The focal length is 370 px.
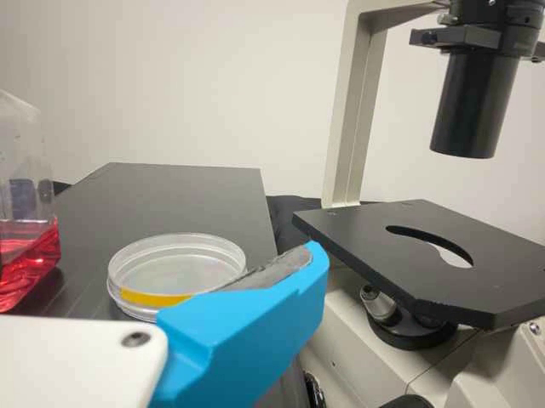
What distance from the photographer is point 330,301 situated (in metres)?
0.37

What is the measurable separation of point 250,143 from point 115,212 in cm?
65.9

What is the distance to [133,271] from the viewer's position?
275 millimetres

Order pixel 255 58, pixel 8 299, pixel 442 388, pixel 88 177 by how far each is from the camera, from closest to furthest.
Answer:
pixel 8 299, pixel 442 388, pixel 88 177, pixel 255 58

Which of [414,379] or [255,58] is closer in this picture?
[414,379]

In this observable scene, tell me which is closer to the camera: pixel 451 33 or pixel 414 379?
pixel 451 33

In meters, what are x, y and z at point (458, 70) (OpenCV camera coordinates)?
(0.130, -0.094, 0.264)

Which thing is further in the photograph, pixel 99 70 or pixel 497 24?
pixel 99 70

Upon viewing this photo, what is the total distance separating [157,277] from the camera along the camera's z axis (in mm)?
274

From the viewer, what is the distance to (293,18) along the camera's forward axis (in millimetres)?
922

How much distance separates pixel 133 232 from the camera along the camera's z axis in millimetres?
355

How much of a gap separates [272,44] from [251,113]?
0.586 feet

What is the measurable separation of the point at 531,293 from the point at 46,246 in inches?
13.00

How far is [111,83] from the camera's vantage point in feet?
3.18

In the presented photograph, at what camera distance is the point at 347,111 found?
0.38 m

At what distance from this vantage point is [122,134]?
40.01 inches

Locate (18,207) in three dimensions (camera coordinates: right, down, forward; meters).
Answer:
(-0.161, 0.003, 0.237)

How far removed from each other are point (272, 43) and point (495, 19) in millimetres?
777

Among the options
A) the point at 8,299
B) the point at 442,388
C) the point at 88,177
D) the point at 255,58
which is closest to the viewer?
the point at 8,299

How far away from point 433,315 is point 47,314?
236mm

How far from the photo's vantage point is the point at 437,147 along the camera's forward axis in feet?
0.94

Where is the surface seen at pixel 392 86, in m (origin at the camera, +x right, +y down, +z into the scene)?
(0.317, -0.310, 0.988)

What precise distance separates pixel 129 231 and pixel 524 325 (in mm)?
322
